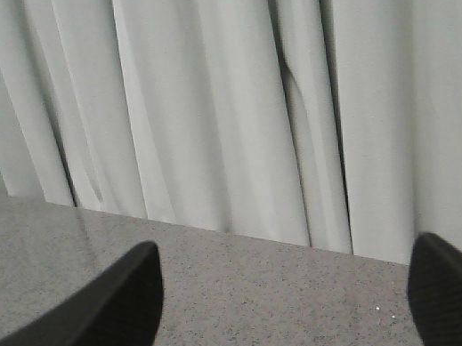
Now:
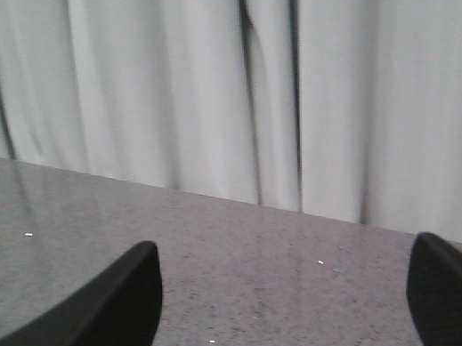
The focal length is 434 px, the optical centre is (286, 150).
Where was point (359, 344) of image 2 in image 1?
out of view
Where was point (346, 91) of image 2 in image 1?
[393, 134]
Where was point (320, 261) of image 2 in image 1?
[377, 307]
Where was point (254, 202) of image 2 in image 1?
[305, 244]
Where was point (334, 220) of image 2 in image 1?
[387, 261]
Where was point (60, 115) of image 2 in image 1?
[119, 164]
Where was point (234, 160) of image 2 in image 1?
[284, 203]
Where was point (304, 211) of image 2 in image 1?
[356, 253]
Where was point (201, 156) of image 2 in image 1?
[252, 200]
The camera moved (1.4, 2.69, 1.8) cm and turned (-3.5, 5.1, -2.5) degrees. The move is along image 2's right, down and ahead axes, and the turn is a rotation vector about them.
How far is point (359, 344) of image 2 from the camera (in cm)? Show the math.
Match in image 1: out of view, so can't triangulate
Depth by eye ≈ 44.4 cm
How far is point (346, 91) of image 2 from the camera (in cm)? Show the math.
Match in image 1: (393, 134)
Lens distortion: small
With the camera's turn undone = (393, 134) rotated by (3.5, -5.1, 2.5) degrees = (354, 112)
Shift in y = 112 - 91 = 21 px
Pixels from centre = 112 - 150 = -38 px
Depth = (focal length * move down - pixels from centre * move ahead) / shift = (434 * 2.69 - (-38) * 1.8) / 21 = (1167.46 - (-68.4)) / 21 = 1235.86 / 21 = 58.9 cm
